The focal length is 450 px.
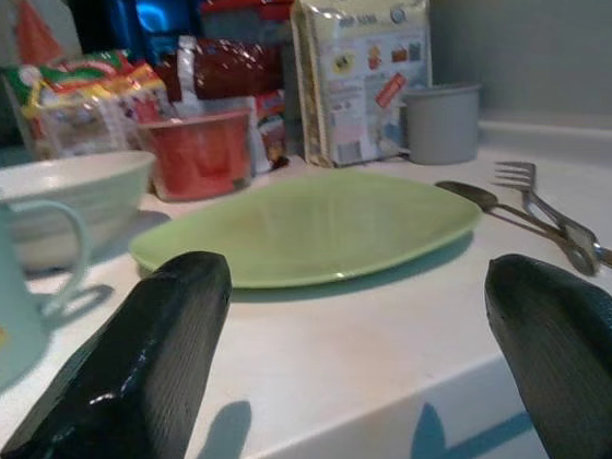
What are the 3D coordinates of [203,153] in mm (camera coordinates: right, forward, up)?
(-103, 451, 77)

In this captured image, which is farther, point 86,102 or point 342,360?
point 86,102

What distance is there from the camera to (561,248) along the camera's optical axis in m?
0.246

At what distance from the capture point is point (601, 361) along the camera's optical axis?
6.1 centimetres

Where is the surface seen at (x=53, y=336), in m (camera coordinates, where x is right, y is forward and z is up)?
(-0.126, 0.222, -0.053)

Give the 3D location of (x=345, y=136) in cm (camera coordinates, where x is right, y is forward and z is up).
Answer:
(4.8, 52.3, 11.1)

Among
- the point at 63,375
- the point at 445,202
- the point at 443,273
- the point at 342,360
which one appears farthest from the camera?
the point at 445,202

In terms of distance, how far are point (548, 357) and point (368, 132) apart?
1.562 feet

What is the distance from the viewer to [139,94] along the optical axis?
1.678ft

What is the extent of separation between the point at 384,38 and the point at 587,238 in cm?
35.2

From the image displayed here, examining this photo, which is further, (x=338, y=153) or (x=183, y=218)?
(x=338, y=153)

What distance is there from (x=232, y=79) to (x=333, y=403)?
46.1 centimetres

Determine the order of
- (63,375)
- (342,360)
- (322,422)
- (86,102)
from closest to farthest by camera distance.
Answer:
(63,375), (322,422), (342,360), (86,102)

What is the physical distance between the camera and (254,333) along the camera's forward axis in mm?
201

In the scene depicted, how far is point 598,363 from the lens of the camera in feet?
0.203

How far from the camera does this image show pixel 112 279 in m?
0.286

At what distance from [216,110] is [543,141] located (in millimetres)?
373

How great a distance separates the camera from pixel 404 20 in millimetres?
496

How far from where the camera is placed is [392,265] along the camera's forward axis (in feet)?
0.749

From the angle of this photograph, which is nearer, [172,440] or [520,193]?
[172,440]

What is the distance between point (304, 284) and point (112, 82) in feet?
1.376

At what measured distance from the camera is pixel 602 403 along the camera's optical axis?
0.061 m

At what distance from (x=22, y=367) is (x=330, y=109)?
1.315 feet
